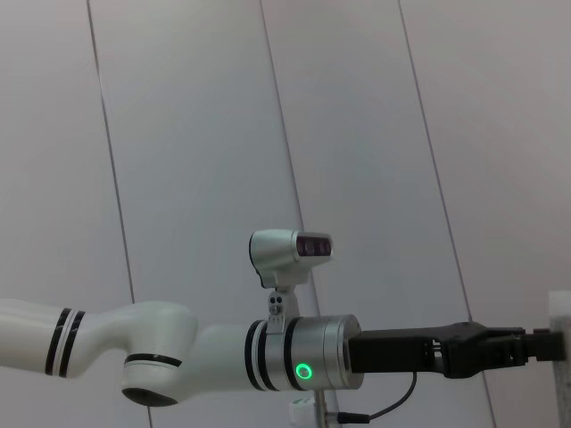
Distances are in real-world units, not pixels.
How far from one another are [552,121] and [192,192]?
24.57 inches

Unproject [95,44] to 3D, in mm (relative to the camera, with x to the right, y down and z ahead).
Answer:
(-345, -302, 963)

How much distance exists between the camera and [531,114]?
60.5 cm

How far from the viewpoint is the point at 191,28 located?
1.059 m

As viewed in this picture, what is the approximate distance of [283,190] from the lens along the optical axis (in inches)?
43.03

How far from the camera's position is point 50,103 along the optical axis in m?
0.904

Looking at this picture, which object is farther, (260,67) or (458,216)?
(260,67)

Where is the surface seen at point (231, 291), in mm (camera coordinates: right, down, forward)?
(-111, 141, 999)

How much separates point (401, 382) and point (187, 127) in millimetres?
588

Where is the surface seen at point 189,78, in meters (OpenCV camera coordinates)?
(-0.195, -0.261, 1.038)

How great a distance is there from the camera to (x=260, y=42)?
1.130m

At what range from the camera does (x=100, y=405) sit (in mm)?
859

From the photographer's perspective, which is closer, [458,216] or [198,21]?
[458,216]

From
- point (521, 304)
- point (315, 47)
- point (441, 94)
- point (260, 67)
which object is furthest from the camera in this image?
point (260, 67)

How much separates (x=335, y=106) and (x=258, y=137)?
20.3 centimetres

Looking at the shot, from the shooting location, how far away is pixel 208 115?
1.043m

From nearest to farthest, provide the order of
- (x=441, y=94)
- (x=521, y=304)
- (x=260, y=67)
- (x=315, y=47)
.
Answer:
1. (x=521, y=304)
2. (x=441, y=94)
3. (x=315, y=47)
4. (x=260, y=67)

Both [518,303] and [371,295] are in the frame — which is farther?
[371,295]

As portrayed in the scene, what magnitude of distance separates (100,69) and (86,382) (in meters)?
0.528

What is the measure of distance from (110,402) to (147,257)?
239 millimetres

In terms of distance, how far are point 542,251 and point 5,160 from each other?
779 mm

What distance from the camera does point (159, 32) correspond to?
102.6 centimetres

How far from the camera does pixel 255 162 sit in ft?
3.524
